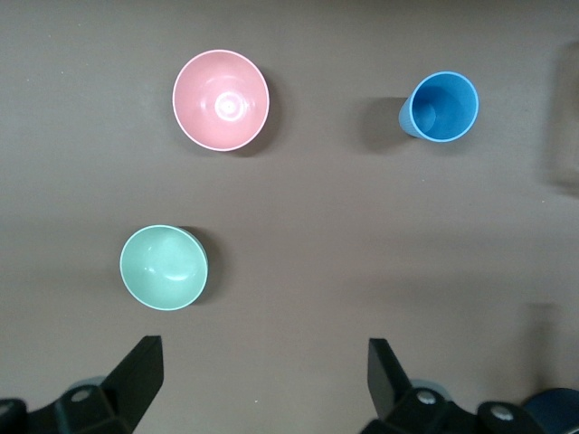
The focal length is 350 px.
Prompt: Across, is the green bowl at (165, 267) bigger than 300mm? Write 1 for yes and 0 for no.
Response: 0

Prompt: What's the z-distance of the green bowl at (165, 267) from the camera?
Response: Maybe 57.9cm.

